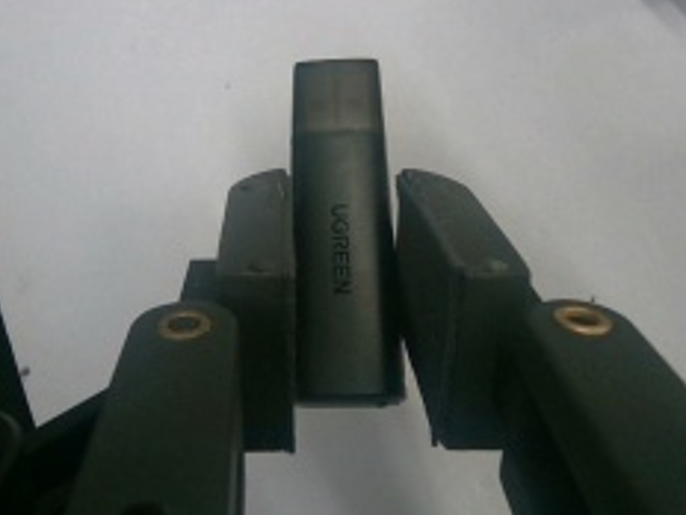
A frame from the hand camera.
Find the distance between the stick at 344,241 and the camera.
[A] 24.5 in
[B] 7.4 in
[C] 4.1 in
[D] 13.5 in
C
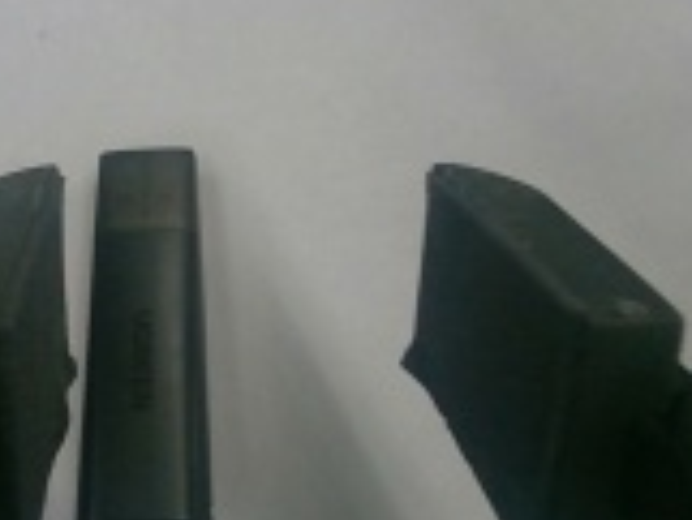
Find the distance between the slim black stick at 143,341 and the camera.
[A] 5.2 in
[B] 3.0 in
A
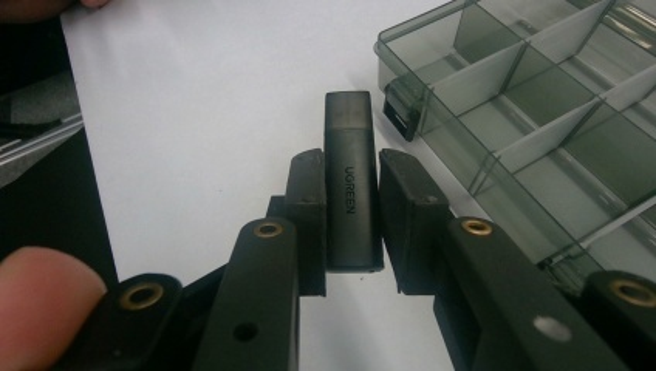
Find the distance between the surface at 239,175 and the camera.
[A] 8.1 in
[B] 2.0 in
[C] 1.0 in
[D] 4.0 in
A
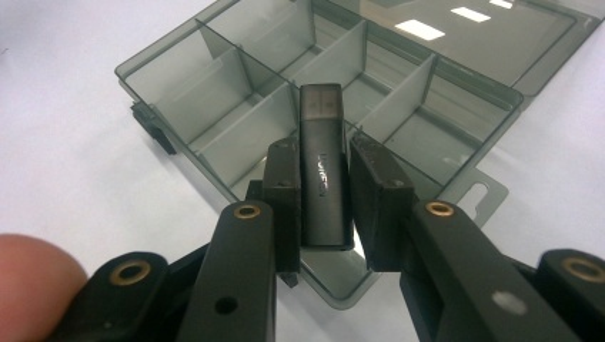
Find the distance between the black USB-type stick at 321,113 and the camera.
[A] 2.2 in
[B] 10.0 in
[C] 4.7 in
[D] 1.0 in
C
